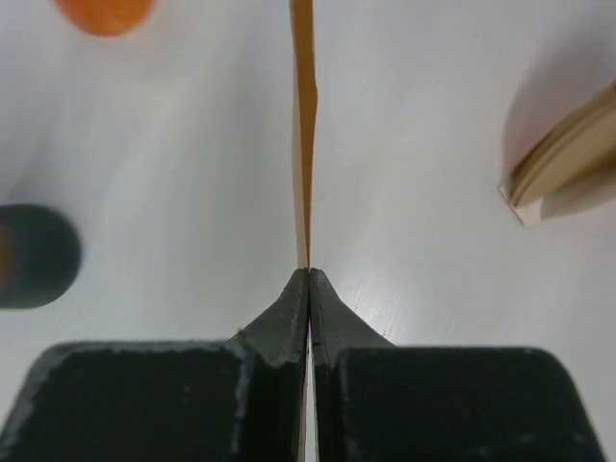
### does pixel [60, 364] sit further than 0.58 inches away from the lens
yes

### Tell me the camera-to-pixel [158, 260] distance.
13.0 inches

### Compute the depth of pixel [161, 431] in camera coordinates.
1.2 inches

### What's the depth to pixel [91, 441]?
1.2 inches

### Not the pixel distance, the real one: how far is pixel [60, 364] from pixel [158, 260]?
12.5 inches

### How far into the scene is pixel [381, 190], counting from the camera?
13.3 inches

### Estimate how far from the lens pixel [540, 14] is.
13.7 inches

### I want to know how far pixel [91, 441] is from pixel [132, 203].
13.2 inches

